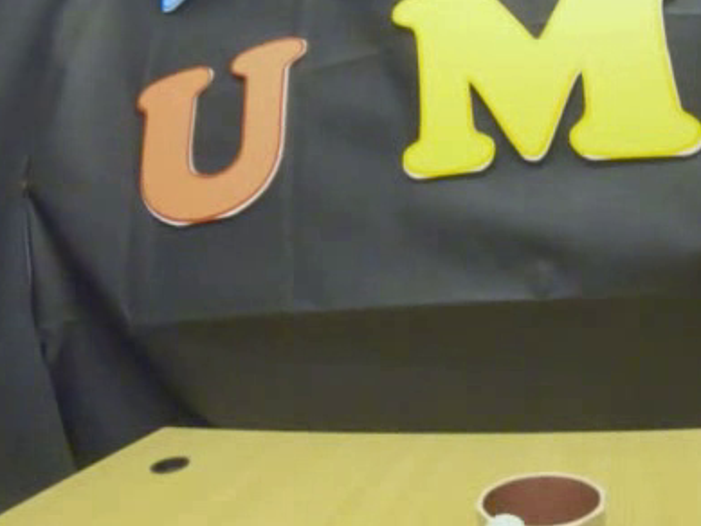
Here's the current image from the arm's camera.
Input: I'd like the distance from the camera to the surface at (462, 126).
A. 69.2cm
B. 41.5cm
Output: A
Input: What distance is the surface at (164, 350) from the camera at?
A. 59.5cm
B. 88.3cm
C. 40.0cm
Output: B
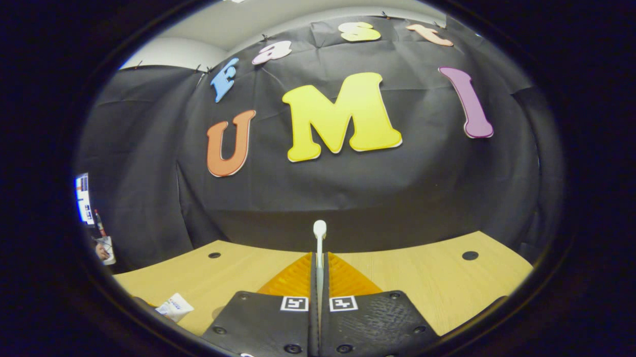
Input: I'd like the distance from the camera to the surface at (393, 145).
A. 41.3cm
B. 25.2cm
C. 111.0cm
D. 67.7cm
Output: A
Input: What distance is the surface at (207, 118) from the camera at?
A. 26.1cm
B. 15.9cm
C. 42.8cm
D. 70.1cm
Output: D
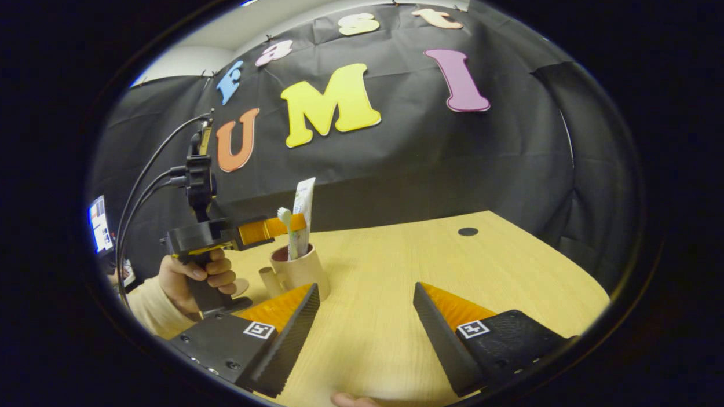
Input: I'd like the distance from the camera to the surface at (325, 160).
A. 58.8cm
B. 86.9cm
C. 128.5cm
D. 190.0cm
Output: A
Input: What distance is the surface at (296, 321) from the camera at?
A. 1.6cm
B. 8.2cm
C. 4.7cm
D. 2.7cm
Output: B
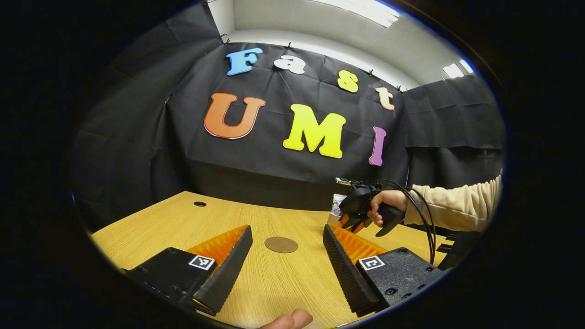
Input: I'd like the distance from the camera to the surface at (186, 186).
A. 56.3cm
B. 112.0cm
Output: A
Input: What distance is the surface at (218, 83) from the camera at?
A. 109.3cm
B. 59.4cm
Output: B
